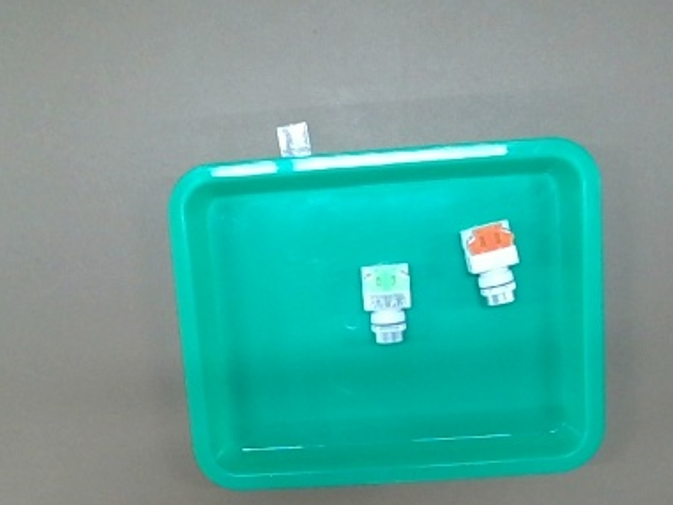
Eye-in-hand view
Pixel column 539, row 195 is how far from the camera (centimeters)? 55.8cm
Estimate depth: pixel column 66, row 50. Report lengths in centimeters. 56.5cm
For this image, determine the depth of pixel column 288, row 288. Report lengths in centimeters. 56.8cm
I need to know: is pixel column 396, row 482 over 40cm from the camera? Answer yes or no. yes
